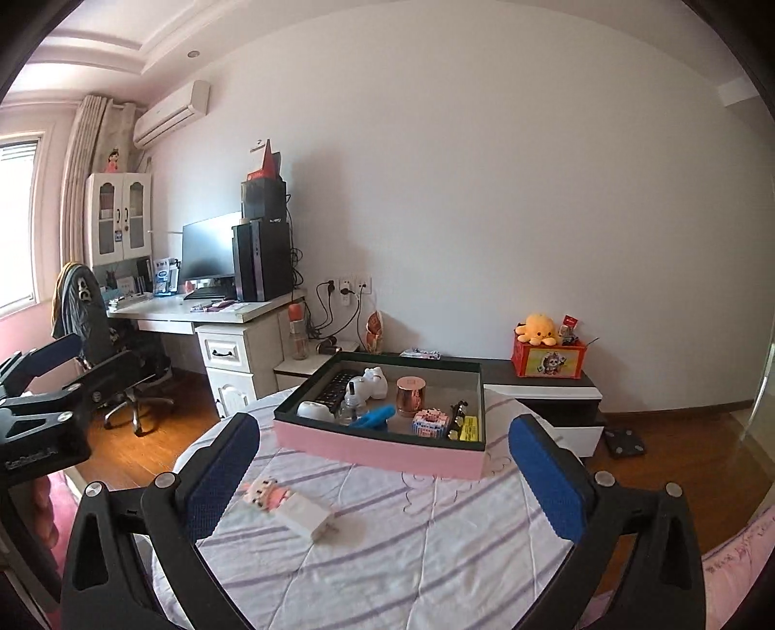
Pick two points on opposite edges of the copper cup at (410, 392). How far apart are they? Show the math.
True size ≈ 6.6 cm
Endpoints: (410, 417), (411, 376)
Size in the image = √((411 - 410)² + (417 - 376)²) = 41 px
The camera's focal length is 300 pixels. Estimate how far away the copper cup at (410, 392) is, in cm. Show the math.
Distance from the camera = focal length · true size / size in the image = 300 · 6.6 / 41 = 48.3 cm
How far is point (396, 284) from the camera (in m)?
1.470
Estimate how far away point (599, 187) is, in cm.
107.1
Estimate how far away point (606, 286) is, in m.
1.203
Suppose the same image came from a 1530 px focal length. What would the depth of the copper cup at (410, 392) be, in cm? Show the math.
Distance from the camera = focal length · true size / size in the image = 1530 · 6.6 / 41 = 246.3 cm
